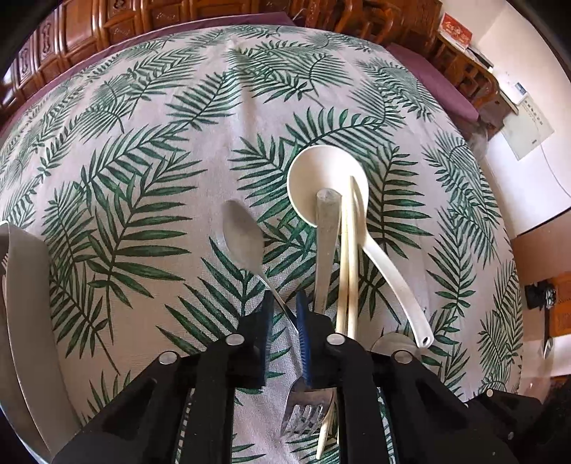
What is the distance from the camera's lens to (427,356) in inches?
5.27

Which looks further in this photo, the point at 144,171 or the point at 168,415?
the point at 144,171

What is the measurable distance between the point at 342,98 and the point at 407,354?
25.1 cm

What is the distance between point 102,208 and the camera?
0.420 feet

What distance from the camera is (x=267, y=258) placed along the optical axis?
0.455ft

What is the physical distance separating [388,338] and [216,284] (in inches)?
4.88

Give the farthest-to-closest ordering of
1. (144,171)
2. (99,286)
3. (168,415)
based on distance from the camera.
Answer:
1. (144,171)
2. (99,286)
3. (168,415)

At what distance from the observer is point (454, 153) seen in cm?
22.3

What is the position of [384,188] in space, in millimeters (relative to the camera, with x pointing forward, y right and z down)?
(172, 85, -47)

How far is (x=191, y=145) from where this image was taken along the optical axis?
6.14 inches

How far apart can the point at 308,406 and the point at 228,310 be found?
80 millimetres

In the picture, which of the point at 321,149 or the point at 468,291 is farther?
the point at 468,291

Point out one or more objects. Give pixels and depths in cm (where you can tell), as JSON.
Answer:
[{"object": "white ladle", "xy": [314, 178], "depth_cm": 14.2}, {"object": "leaf-print tablecloth", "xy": [142, 142], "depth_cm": 15.1}, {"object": "chopsticks", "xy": [347, 268], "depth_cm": 13.2}, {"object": "small spoon", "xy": [243, 232], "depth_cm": 14.1}, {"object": "fork", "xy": [307, 409], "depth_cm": 11.1}, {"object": "pale container", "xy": [24, 303]}]

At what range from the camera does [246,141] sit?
6.47 inches

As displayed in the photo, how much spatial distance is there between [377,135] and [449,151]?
13.4cm

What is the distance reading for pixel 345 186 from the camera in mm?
143

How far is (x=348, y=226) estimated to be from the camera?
137 millimetres

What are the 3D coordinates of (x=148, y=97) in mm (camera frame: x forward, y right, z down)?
(170, -153, -162)
